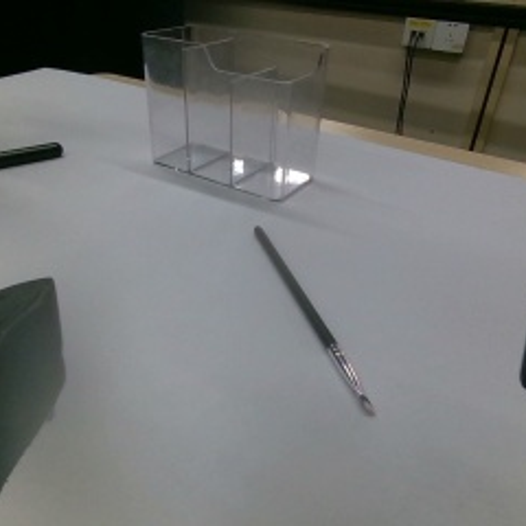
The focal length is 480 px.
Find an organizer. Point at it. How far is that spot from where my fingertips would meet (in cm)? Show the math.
Where the fingertips would meet: pixel (285, 297), depth ≈ 11.2 cm
Organizer: pixel (235, 82), depth ≈ 31.3 cm
Ahead = object depth - fingertip depth = 31.3 - 11.2 = 20.1 cm
Right of the fingertips ≈ -1.7 cm
Down from the fingertips ≈ -12.7 cm
Total distance = √(ahead² + right² + down²) = √(20.1² + (-1.7)² + (-12.7)²) = 23.8 cm
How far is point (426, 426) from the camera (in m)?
0.19
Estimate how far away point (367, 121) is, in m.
1.53
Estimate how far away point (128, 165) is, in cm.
39.3
